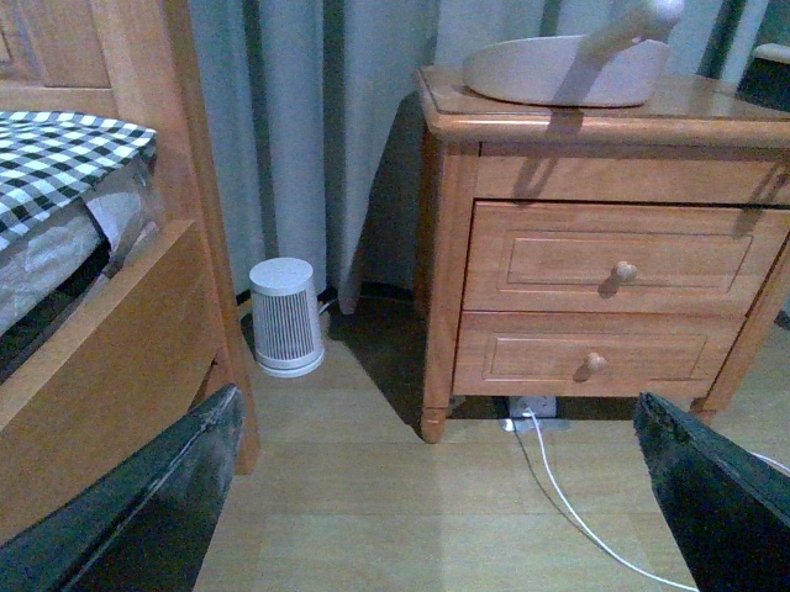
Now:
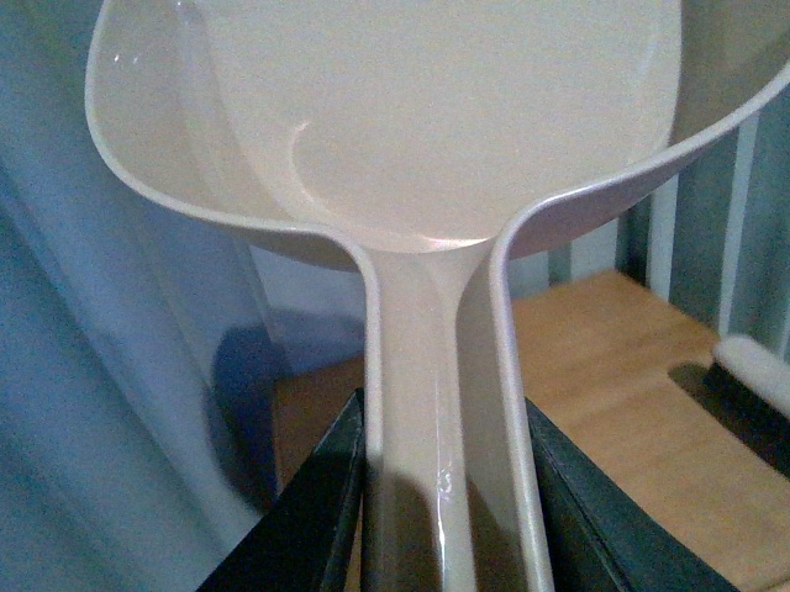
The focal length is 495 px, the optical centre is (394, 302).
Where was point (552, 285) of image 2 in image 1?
hidden
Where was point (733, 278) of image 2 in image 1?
out of view
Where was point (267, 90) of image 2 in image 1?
out of view
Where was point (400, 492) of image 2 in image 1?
moved
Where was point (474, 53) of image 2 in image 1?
out of view
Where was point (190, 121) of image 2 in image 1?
out of view
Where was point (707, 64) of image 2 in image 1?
out of view
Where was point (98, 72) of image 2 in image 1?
out of view
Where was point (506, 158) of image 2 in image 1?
out of view
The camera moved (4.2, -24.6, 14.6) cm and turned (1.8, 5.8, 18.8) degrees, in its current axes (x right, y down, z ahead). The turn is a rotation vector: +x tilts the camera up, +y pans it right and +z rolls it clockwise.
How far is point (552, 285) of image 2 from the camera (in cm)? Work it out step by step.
Same point in image 1: hidden, so can't triangulate
Estimated depth ≈ 66.7 cm
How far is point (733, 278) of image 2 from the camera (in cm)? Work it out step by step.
Same point in image 1: out of view, so can't triangulate
Estimated depth ≈ 62.3 cm
